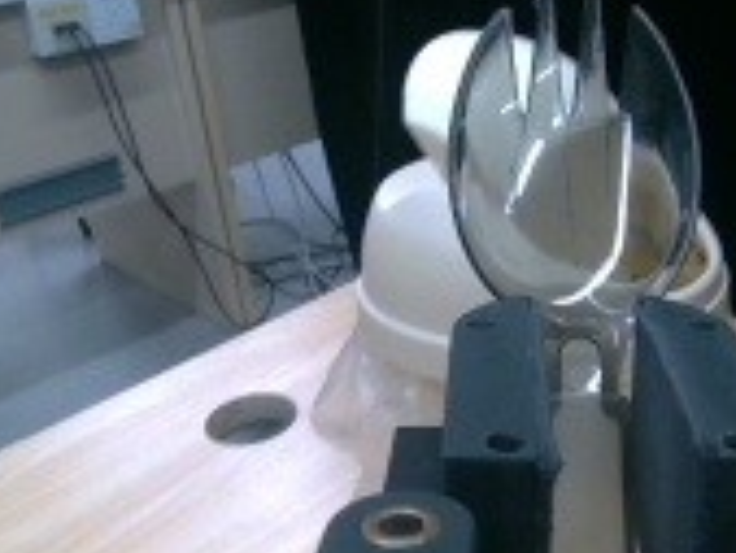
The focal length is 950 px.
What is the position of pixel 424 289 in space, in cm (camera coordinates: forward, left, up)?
(29.8, -1.9, -0.4)

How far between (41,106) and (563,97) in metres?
1.393

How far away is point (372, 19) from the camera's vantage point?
4.612ft

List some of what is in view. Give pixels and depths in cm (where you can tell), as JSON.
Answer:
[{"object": "white swing-lid bin", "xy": [424, 272], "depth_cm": 29.8}, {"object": "clear plastic spork", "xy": [572, 150]}]

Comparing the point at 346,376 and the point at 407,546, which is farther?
the point at 346,376

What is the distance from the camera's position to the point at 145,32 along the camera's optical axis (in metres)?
1.499

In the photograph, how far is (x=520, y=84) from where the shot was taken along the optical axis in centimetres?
15.3

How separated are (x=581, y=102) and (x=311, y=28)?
4.391 feet

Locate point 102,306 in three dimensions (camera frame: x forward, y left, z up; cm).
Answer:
(188.9, 50.0, -6.2)

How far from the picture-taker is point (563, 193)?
14.2 cm

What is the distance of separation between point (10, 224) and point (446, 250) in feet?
4.210

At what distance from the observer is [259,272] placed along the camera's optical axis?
74.89 inches

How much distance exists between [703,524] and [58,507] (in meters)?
0.448

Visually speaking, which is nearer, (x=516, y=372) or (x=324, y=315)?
(x=516, y=372)

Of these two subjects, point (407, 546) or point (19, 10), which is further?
point (19, 10)

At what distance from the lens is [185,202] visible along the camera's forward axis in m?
1.660

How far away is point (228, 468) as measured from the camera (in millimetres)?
487

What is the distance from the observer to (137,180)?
5.105ft
